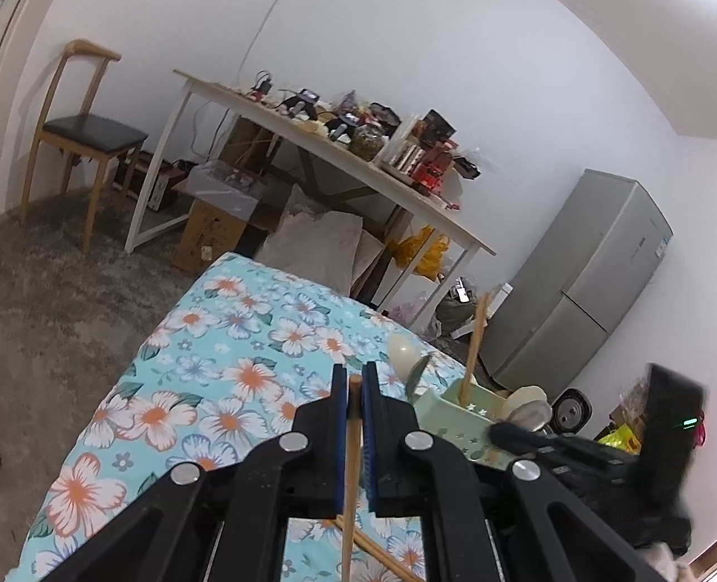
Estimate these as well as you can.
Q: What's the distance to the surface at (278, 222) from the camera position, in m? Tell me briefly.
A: Roughly 1.39 meters from the viewpoint.
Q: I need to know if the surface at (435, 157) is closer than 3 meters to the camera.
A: Yes
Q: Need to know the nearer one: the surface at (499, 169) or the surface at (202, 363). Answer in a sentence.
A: The surface at (202, 363) sits closer.
